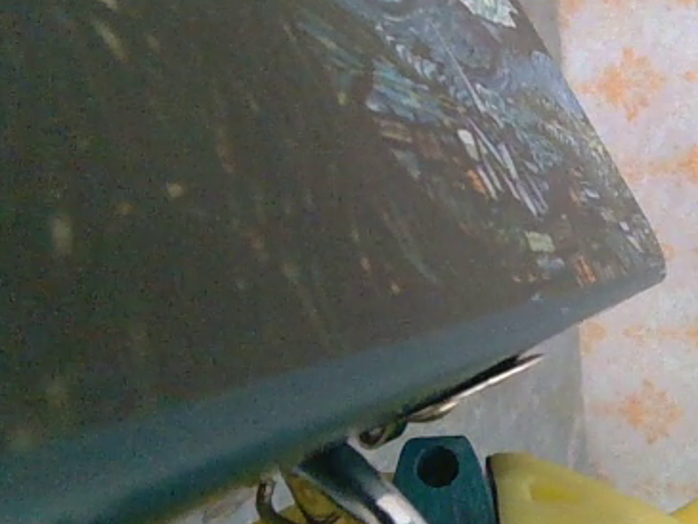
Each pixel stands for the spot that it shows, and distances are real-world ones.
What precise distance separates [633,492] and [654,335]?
14.9 centimetres

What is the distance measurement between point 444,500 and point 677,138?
57.9 centimetres

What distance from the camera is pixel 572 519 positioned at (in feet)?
0.246

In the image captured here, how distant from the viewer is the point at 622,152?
23.89 inches

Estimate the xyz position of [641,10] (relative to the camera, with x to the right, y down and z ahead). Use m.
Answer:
(0.237, -0.204, 0.578)

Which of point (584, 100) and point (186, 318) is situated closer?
point (186, 318)

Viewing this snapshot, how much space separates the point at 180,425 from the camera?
49 mm

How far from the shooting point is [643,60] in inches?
23.00

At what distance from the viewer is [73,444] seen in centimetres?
4.3

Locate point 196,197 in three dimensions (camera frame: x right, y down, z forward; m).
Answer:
(-0.011, -0.005, 0.057)

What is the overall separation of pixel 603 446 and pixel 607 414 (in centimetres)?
3.2

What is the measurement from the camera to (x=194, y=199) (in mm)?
57

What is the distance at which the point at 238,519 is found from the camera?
227mm

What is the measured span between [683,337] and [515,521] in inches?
23.62

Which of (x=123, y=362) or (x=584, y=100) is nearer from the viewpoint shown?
(x=123, y=362)

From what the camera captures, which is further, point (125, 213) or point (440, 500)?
point (440, 500)

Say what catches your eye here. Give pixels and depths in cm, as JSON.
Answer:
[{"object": "padlock", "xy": [444, 498], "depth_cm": 8.0}, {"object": "dark-blue box", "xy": [119, 144], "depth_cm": 5.4}]

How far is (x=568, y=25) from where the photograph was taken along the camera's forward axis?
0.609 meters
